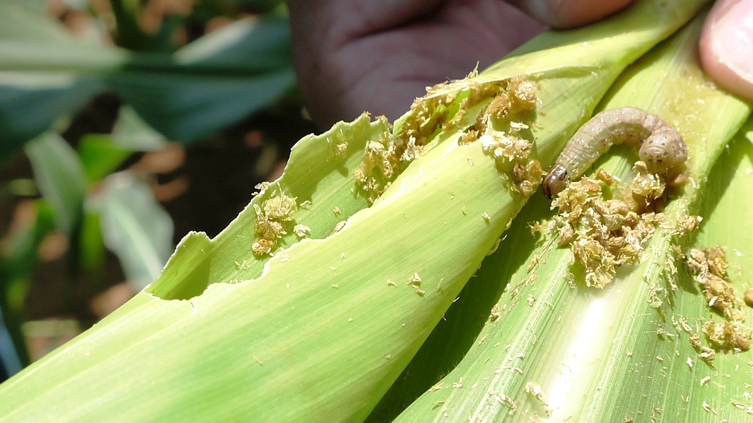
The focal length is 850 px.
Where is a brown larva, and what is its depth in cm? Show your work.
Location: (616, 132)
Edge pixels: (556, 159), (678, 134)
Size in the image = √((678 − 556)² + (159 − 134)²) = 125 px
Physical size ≈ 1.7 cm
Distance from the camera = focal length × physical size / size in the image = 850 × 1.7 / 125 = 11.6 cm
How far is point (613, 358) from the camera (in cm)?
9.9
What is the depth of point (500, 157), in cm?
10.9
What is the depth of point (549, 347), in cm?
9.9
